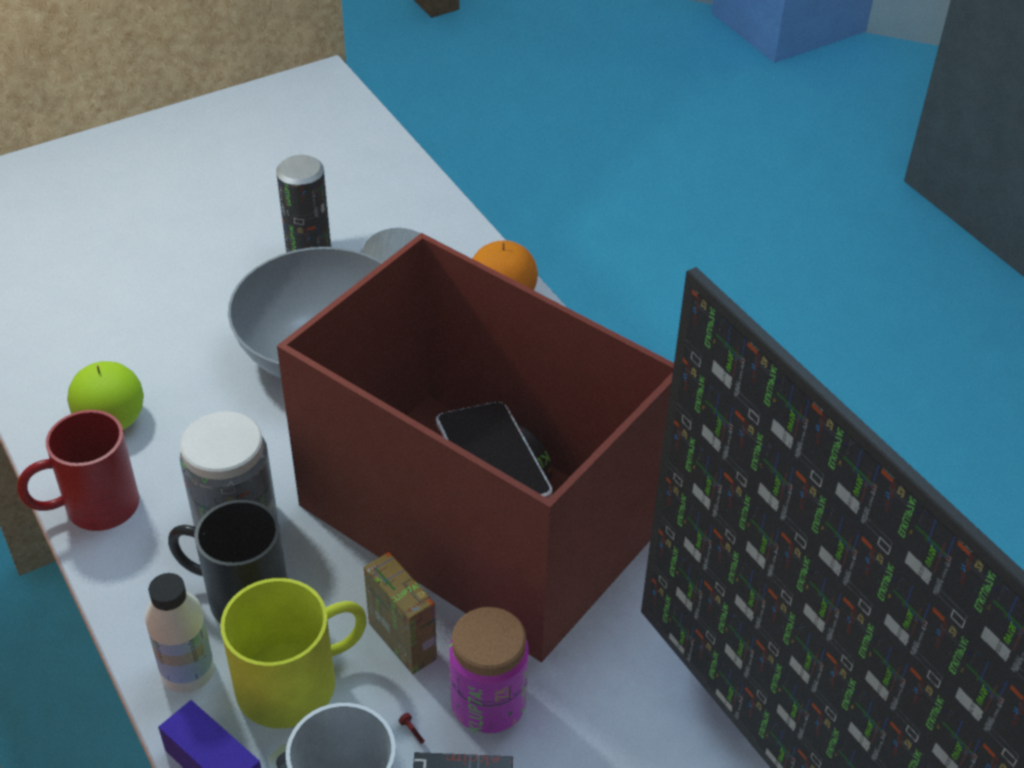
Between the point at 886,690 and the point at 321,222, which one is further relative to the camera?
the point at 321,222

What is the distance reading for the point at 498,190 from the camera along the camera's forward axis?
120.01 inches

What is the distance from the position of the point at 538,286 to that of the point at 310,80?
1.680ft

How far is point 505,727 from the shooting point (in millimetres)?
1259

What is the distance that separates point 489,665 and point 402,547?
7.88 inches

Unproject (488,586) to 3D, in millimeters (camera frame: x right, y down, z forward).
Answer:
(-21, 181, 1297)

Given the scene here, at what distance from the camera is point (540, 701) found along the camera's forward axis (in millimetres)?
1289

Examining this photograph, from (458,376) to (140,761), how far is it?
3.130 feet

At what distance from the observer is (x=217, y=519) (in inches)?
51.99

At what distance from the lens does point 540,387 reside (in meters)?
1.413

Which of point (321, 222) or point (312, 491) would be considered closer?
point (312, 491)

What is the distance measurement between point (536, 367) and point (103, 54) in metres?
0.789

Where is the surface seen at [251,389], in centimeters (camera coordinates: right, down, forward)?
(-27.8, 0.6, 155.4)

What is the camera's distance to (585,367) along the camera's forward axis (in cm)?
135.0

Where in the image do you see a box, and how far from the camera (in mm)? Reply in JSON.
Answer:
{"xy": [401, 612], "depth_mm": 1253}

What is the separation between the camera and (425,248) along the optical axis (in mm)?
1399

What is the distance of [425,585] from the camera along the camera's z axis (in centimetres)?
137.2

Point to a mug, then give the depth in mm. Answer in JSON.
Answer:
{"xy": [232, 543], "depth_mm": 1354}

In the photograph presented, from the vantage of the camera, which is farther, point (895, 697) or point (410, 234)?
point (410, 234)
